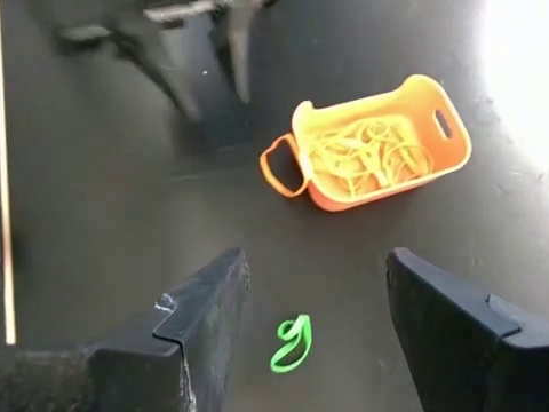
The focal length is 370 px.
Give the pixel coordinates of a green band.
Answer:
(292, 342)

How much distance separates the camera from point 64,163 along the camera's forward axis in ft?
1.209

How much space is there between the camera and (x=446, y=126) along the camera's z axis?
0.389 meters

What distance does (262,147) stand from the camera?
1.279ft

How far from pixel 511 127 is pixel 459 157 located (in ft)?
0.464

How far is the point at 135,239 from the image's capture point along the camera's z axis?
350mm

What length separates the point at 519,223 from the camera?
38.4 cm

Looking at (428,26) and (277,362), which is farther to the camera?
(428,26)

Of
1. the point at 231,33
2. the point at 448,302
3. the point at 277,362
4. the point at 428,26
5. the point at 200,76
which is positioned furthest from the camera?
the point at 428,26

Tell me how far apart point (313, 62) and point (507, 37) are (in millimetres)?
264

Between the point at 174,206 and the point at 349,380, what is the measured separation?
0.743ft

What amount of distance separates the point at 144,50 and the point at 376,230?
258 millimetres

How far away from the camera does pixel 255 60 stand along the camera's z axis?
16.69 inches

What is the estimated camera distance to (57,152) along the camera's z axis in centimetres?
37.2

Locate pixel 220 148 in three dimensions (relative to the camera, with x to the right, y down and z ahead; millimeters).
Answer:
(-56, -60, 386)

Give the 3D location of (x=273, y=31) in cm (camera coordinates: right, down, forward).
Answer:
(0.0, -20.7, 44.0)

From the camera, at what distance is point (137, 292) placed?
33.5 cm

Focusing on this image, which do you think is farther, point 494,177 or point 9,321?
point 494,177
